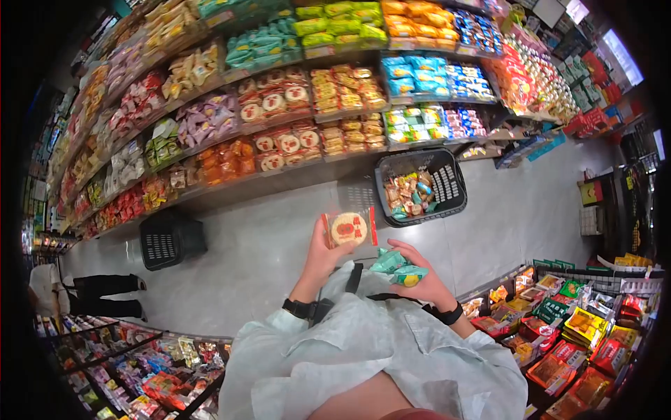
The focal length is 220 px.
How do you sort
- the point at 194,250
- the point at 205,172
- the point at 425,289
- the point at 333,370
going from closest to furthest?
the point at 333,370
the point at 425,289
the point at 205,172
the point at 194,250

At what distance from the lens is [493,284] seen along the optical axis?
1333mm

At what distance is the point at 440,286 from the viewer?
1.328 feet

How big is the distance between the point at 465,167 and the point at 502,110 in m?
0.713

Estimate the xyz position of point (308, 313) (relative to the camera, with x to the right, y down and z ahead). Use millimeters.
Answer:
(-72, 212, 423)

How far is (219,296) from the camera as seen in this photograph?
152.0cm

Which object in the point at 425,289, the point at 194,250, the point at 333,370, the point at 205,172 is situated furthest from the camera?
the point at 194,250

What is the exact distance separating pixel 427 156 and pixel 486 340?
3.625 ft

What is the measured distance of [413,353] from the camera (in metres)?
0.248

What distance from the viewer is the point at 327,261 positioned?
0.423 metres

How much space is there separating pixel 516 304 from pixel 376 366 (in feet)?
4.874

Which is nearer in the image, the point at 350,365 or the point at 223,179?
the point at 350,365

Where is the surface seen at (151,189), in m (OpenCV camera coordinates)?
(-1.159, -0.152, 0.914)

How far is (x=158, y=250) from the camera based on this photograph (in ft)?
4.114

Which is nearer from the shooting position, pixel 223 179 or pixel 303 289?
pixel 303 289

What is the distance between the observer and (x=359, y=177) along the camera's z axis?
1.544 meters

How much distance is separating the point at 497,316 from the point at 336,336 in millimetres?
1417

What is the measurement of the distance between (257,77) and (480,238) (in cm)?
177.5

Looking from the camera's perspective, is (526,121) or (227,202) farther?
(227,202)

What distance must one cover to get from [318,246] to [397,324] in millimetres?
221

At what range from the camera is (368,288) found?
55.0 centimetres

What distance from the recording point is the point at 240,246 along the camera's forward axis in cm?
153.5

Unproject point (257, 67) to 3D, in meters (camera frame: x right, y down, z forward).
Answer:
(-0.300, -0.519, 0.583)
